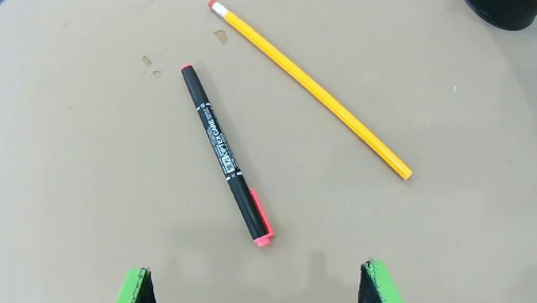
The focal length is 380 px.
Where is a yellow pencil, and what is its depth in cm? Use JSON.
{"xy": [311, 87], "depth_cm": 24.8}
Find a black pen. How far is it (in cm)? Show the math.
Location: (223, 156)
Edge pixels: (186, 66), (266, 244)
Apparent size = √((266 - 186)² + (244 - 66)²) = 195 px
Actual size ≈ 13.2 cm
Depth = focal length · actual size / apparent size = 380 · 13.2 / 195 = 25.7 cm
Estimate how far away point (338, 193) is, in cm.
24.3
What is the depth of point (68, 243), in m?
0.268
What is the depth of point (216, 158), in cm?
25.8
